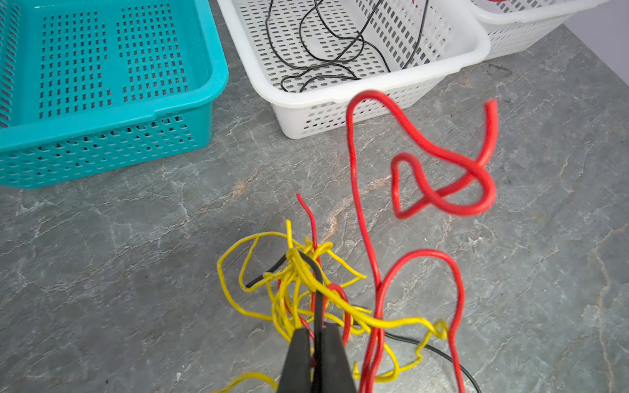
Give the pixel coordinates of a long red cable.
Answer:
[354, 180]

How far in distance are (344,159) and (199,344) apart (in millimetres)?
240

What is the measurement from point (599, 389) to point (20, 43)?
29.51 inches

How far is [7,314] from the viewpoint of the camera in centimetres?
21.7

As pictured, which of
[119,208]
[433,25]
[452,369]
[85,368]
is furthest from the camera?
[433,25]

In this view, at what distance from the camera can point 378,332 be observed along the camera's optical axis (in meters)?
0.108

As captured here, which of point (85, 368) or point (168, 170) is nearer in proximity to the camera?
point (85, 368)

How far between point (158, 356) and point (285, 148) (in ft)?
0.767

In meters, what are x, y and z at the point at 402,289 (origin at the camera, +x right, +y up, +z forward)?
(0.091, -0.091, 0.268)

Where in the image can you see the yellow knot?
[296, 265]

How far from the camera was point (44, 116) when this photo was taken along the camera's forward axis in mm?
293

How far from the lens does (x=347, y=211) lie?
0.295 meters

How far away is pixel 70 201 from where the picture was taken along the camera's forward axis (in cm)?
26.1

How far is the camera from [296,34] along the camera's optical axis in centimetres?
39.5

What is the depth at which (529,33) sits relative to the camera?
38.3 centimetres

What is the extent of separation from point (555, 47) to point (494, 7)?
13.3 centimetres

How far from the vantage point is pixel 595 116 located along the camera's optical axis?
1.365ft

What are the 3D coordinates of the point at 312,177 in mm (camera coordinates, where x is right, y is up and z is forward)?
(-2, 21, 308)

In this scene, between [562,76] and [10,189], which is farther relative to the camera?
[562,76]
